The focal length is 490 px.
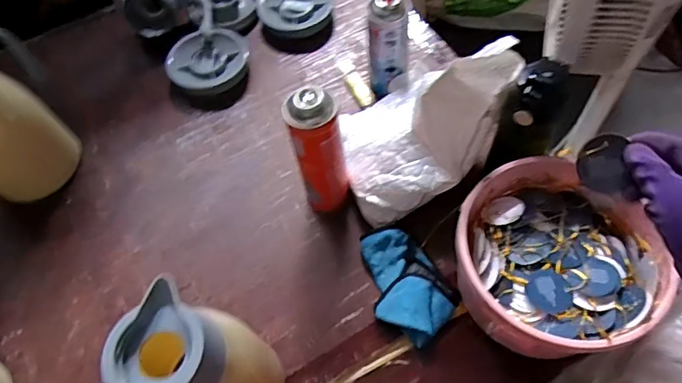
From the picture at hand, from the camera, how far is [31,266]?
0.716 m

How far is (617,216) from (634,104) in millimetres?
1204

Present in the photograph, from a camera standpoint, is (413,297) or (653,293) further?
(413,297)

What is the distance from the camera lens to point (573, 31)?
0.614m

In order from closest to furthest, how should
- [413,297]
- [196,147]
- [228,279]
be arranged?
[413,297], [228,279], [196,147]

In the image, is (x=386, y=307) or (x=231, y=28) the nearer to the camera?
(x=386, y=307)

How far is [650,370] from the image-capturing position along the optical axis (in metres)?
0.561

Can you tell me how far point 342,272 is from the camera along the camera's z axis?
26.96 inches

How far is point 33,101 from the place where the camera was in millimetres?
729

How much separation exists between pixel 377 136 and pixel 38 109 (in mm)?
508

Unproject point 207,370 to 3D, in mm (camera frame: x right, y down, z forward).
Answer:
(-114, 152, 418)

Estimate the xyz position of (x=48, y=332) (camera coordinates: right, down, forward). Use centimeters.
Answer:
(-39.5, 19.0, 66.5)

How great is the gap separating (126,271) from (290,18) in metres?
0.540

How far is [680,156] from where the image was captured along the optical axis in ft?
1.293

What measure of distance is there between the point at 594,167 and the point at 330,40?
601mm

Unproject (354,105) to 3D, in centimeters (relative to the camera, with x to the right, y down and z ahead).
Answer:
(2.2, -14.5, 82.8)

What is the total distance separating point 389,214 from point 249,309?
23.1 centimetres

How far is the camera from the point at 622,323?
20.15 inches

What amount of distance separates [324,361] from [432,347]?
0.140 metres

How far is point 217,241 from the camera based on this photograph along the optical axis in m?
0.724

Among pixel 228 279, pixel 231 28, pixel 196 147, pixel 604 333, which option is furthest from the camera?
pixel 231 28

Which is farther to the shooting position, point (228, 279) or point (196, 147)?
point (196, 147)

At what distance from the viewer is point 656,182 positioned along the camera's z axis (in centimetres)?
38.8
